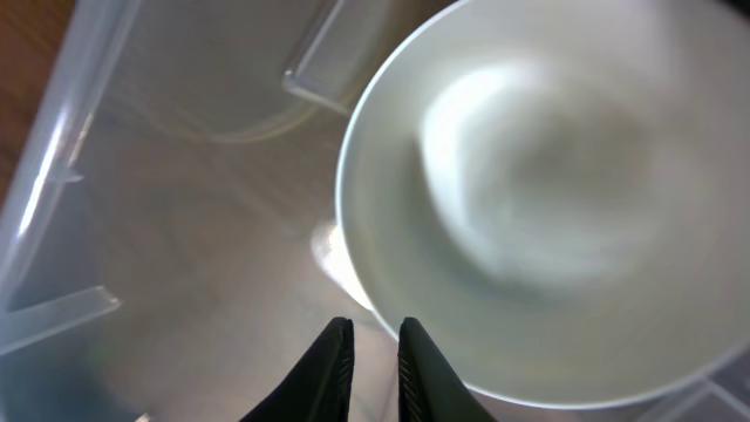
<question>Estimate the gripper-frame move that brings the fingertips to the white bowl at pixel (543,192). Give it in millimetres. Answer in a sentence.</question>
<answer>74 millimetres right, 9 millimetres up and 82 millimetres forward to get there.</answer>
